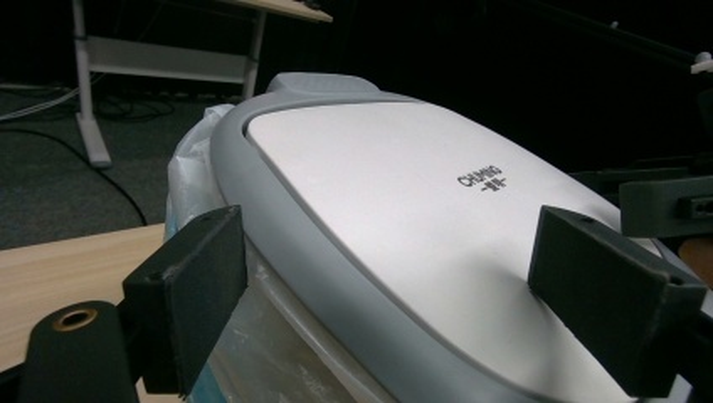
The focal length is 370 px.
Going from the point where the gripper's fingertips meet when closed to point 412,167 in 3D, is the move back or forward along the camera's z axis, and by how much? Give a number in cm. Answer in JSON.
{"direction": "forward", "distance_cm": 5.2}

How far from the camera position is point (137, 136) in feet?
5.77

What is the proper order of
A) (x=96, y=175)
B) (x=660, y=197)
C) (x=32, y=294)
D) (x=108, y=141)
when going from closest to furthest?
(x=660, y=197) < (x=32, y=294) < (x=96, y=175) < (x=108, y=141)

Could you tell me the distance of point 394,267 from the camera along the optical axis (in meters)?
0.10

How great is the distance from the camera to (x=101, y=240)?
377 mm

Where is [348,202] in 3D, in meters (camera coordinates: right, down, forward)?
(-0.002, 0.001, 0.117)

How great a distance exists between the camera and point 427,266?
9.8 centimetres

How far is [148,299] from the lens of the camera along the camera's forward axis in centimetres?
6.1

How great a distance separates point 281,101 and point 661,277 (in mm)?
157

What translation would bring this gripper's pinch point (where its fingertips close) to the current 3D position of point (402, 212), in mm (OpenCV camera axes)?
(5, -3, 10)

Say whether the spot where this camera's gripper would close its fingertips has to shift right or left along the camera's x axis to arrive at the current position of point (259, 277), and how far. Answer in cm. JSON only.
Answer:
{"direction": "left", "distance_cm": 3.7}

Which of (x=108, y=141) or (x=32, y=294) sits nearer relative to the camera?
(x=32, y=294)

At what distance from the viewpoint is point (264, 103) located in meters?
0.17

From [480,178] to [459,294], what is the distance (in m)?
0.09

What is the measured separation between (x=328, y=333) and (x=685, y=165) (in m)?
0.24

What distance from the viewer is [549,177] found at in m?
0.19

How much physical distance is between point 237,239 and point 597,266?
0.267 feet

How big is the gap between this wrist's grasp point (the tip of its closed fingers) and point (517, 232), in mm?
57

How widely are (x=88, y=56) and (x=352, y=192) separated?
1903 mm

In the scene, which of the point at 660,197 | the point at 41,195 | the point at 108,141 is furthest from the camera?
the point at 108,141

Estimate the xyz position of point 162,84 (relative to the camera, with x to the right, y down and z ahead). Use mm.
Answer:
(-1101, -664, 2070)

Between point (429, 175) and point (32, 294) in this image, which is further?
point (32, 294)

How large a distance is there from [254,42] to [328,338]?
1972 mm

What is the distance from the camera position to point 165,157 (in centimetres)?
170.3

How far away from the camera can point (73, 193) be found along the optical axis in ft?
4.37

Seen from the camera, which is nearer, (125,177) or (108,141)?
(125,177)

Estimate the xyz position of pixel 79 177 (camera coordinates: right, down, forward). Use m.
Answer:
(-1.076, -0.092, 1.413)
